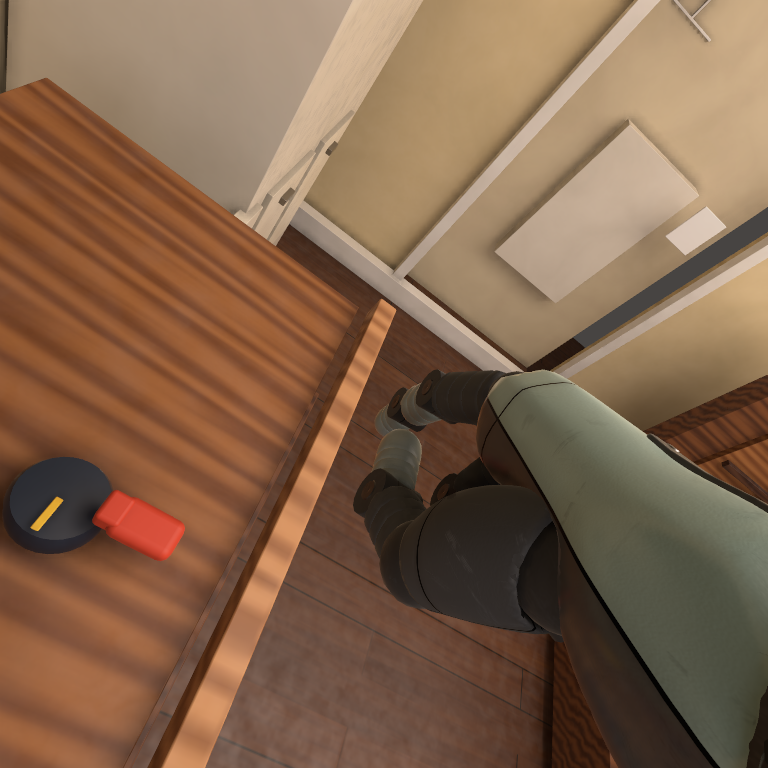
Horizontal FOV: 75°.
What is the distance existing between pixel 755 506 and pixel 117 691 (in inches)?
17.94

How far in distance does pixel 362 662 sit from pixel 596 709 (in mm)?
1599

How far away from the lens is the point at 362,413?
1949 millimetres

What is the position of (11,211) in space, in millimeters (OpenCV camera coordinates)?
(-392, -182, 521)

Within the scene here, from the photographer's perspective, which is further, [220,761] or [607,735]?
[220,761]

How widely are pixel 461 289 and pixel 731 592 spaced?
2.552 metres

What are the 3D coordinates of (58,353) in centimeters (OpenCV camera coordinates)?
(-31.4, -2.9, 47.7)

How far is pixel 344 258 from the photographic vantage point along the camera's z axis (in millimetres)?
2309

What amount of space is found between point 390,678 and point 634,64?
219.5cm

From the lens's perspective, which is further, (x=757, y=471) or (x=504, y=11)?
(x=757, y=471)

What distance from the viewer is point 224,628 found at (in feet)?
1.347

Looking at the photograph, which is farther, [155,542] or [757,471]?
[757,471]

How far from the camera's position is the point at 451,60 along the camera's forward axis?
173.5 cm

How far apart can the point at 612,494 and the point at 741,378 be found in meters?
2.746

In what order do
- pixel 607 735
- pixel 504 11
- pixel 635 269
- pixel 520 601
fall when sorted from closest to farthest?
pixel 607 735
pixel 520 601
pixel 504 11
pixel 635 269

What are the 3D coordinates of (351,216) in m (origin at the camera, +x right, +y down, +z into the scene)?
(-0.148, -0.763, 2.251)

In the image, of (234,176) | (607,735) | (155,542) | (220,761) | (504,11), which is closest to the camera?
(607,735)

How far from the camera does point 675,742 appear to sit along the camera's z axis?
6.0 cm

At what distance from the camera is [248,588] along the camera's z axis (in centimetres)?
43.1

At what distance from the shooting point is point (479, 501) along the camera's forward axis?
4.08 inches

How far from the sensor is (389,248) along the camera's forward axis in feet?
7.589

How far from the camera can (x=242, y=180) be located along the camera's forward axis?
38.12 inches

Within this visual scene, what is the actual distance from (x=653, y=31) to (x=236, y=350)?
189.6 cm
